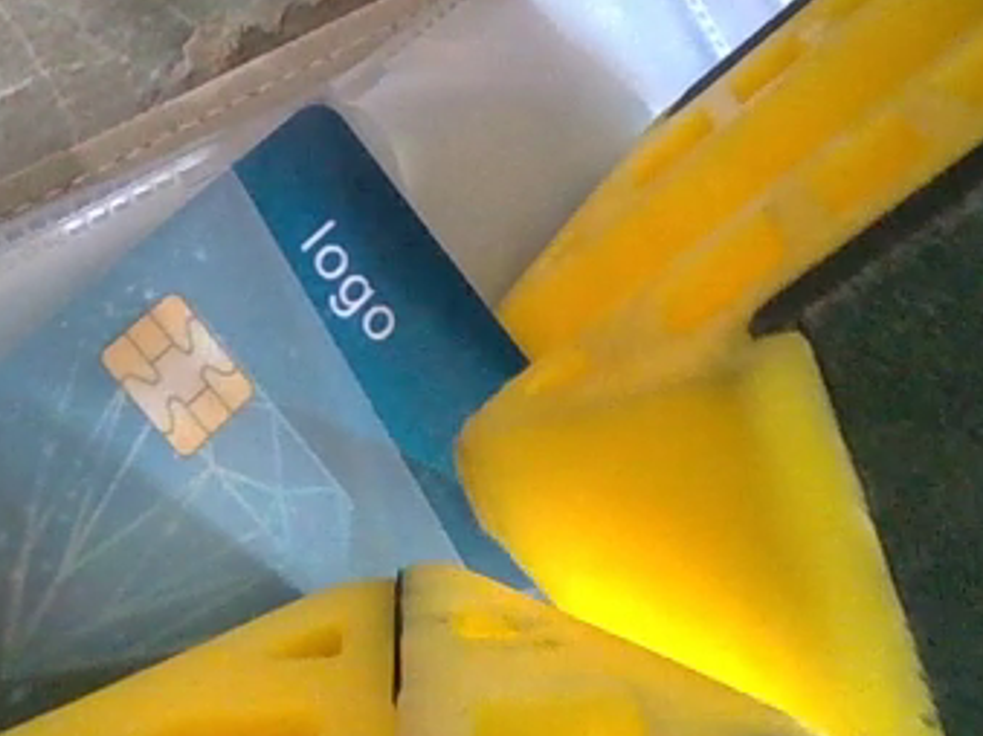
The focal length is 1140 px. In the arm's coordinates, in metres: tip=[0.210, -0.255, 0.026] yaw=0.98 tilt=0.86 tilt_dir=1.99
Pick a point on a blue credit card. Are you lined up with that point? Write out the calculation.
Blue credit card: pixel (216, 444)
Where the gripper would land, going straight down: (325, 614)
Gap right in the image ≈ -0.014 m
Gap up in the image ≈ 0.015 m
Image right, in the arm's axes = (cos(yaw), sin(yaw)) = (cos(0.98), sin(0.98)) = (0.557, 0.830)
Image up, in the arm's axes = (-sin(yaw), cos(yaw)) = (-0.830, 0.557)
Move = gap right * image right + gap up * image up = -0.014 * (0.557, 0.830) + 0.015 * (-0.830, 0.557) = (-0.020, -0.003) m
New position = tip + move = (0.210, -0.255) + (-0.020, -0.003) = (0.190, -0.258) m
Distance to move = sqrt((-0.020)^2 + (-0.003)^2) = 0.02022 m
Lined up (within 0.02 m)? 0.02022 >= 0.02, so no
